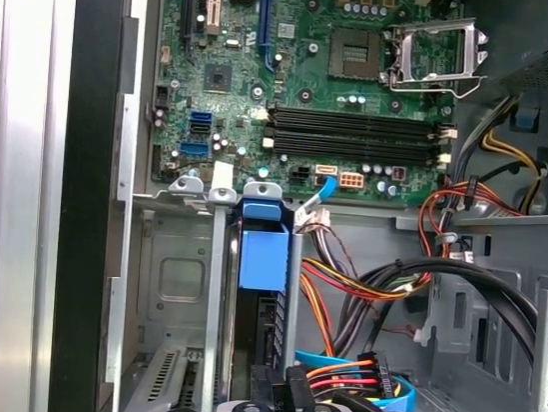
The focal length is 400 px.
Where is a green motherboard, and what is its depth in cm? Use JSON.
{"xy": [269, 71], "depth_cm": 32.6}
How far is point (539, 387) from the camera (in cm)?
18.7
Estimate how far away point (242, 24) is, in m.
0.326
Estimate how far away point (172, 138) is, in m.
0.322
